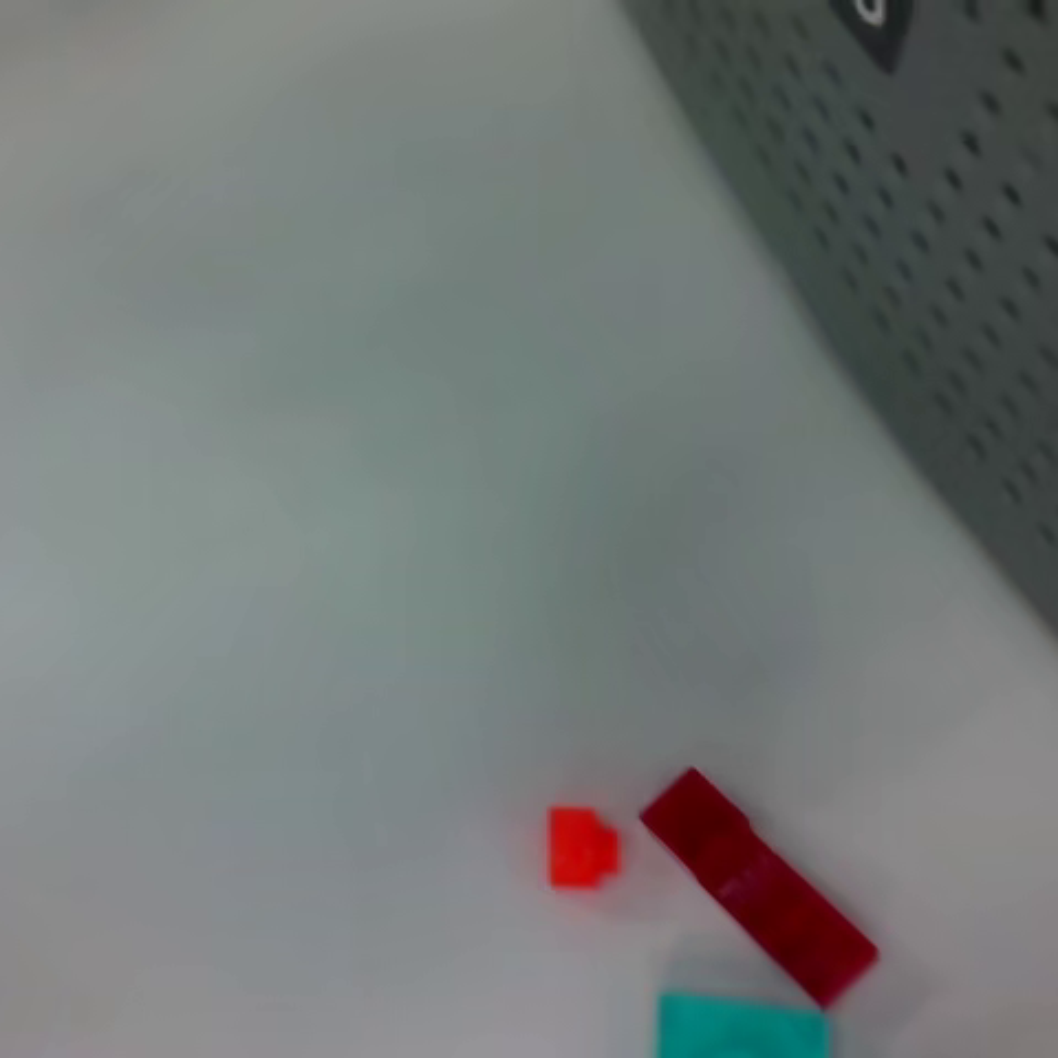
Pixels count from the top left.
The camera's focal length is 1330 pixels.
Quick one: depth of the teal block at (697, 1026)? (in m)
Approximately 0.268 m
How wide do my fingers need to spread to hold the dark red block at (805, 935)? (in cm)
Approximately 1.5 cm
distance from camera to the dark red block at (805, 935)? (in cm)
Approximately 26.9 cm
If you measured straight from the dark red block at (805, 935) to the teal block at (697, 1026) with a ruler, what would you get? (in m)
Approximately 0.028 m
